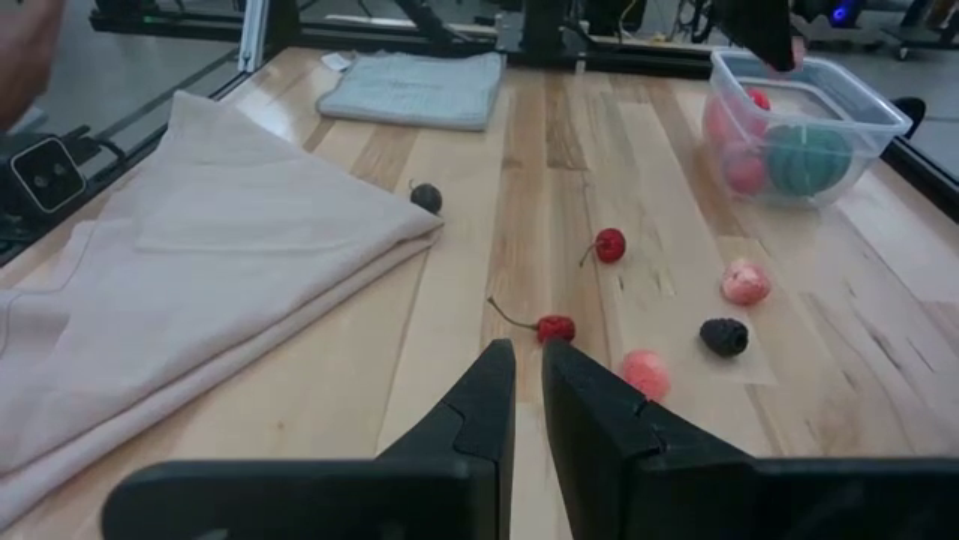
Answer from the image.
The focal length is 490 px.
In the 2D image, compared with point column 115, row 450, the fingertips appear higher.
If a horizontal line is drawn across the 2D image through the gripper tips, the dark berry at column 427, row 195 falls above it.
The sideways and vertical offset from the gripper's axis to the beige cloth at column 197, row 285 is 7.4 inches left and 2.2 inches down.
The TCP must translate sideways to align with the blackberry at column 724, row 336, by 5.1 inches right.
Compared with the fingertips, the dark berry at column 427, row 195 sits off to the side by 2.1 inches left.
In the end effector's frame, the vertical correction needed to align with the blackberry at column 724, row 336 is 3.1 inches down.
